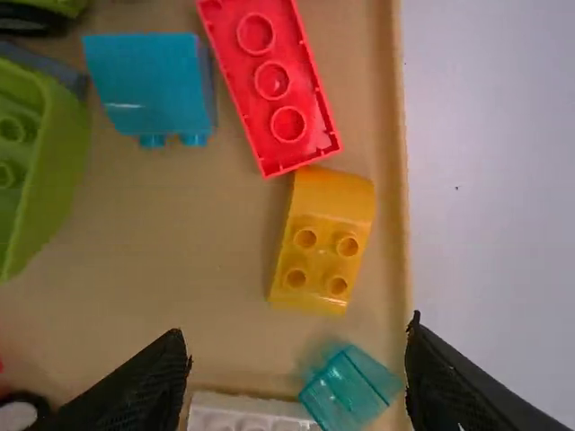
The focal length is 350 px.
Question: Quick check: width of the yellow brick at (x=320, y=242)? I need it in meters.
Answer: 0.031 meters

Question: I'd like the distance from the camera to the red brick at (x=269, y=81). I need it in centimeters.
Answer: 12.2 centimeters

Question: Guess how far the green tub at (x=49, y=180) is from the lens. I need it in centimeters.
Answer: 10.8 centimeters

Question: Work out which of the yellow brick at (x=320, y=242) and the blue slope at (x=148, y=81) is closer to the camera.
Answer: the blue slope

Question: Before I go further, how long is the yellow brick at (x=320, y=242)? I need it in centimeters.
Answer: 5.7 centimeters

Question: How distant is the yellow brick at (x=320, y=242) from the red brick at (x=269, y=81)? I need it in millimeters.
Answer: 61 millimeters

